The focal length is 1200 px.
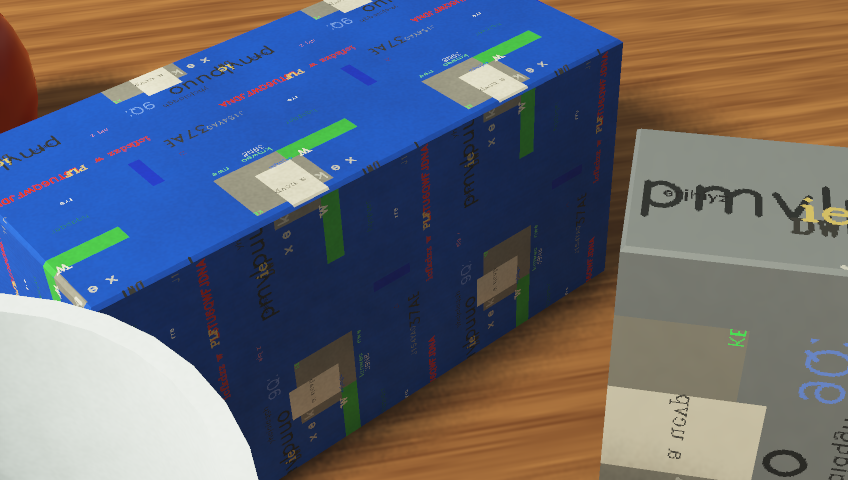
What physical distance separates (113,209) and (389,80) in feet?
0.224

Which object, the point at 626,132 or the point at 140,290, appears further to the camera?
the point at 626,132

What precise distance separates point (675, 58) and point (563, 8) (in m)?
0.050

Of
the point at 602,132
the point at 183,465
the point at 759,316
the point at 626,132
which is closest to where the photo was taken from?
the point at 183,465

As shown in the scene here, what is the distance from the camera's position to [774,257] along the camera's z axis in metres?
0.200

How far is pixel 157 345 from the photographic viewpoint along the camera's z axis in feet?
0.448

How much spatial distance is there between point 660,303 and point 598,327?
95 mm

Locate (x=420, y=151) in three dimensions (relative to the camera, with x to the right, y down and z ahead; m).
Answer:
(-0.001, -0.018, 0.246)

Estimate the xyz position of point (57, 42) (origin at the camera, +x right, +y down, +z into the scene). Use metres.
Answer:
(-0.130, -0.070, 0.425)

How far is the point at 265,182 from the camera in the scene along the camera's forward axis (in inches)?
9.30

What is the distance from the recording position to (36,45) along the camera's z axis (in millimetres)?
424

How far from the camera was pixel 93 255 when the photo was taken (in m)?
0.220

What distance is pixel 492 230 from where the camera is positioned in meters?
0.276

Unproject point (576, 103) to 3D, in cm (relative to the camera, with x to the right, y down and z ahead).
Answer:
(3.5, -3.1, 27.5)

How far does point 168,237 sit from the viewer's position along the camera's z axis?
224mm

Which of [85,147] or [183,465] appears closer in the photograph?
[183,465]

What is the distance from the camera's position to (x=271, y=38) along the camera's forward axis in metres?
0.281

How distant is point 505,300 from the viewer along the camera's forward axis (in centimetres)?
29.4

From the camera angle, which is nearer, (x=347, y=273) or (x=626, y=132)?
(x=347, y=273)

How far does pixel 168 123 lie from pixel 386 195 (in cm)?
4.9

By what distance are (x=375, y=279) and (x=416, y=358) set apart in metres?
0.032

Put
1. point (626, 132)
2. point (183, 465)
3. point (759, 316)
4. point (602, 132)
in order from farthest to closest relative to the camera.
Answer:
point (626, 132) > point (602, 132) > point (759, 316) > point (183, 465)

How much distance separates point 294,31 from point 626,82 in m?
0.146
